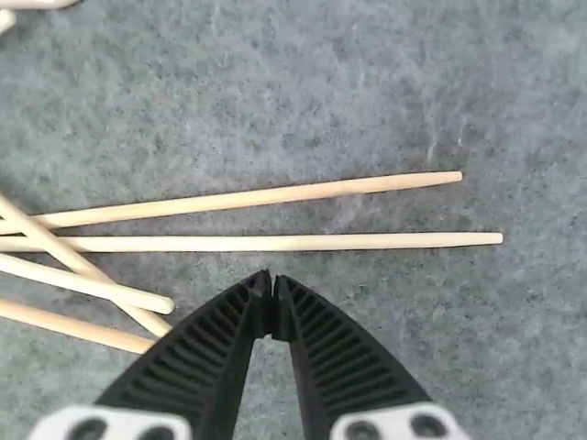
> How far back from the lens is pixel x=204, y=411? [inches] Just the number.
3
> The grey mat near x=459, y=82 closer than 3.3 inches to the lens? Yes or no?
no
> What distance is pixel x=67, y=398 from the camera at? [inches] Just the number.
6
